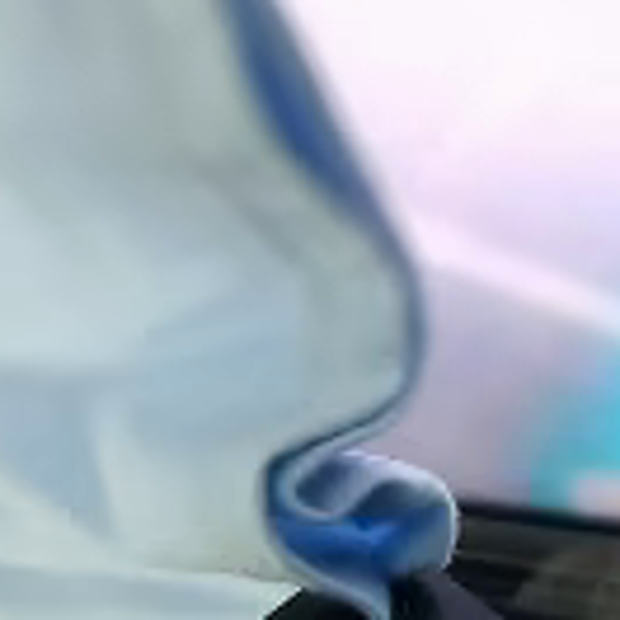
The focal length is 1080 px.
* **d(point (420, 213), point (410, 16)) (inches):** 1.4
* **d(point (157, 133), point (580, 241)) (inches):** 3.4
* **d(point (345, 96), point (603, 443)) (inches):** 3.2
